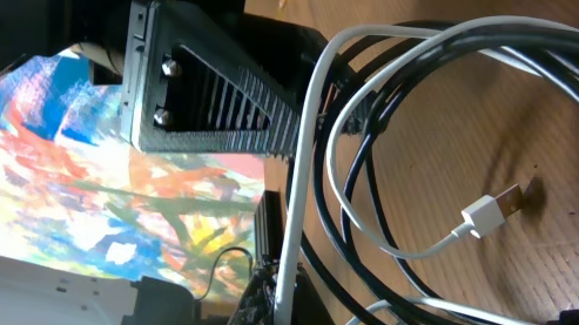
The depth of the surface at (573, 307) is 0.141 metres.
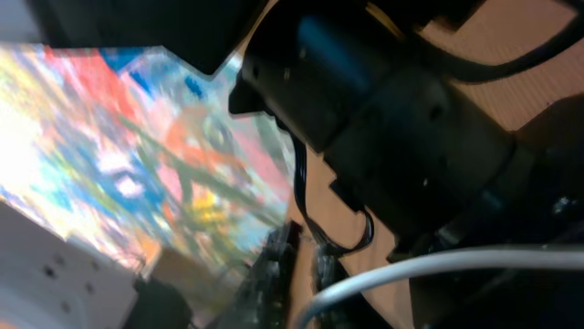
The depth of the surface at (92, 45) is 0.084 metres.
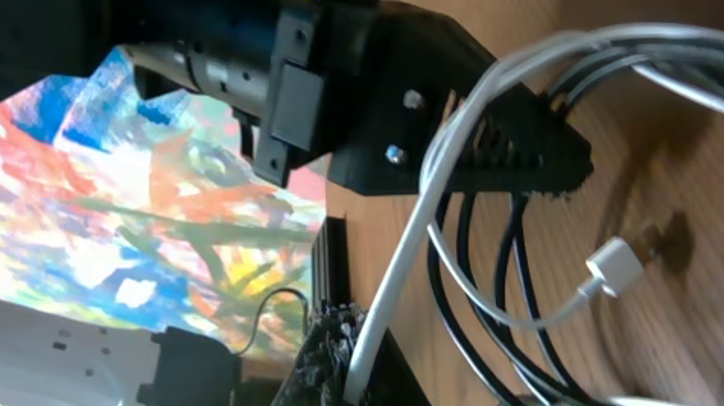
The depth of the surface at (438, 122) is 0.171 metres.
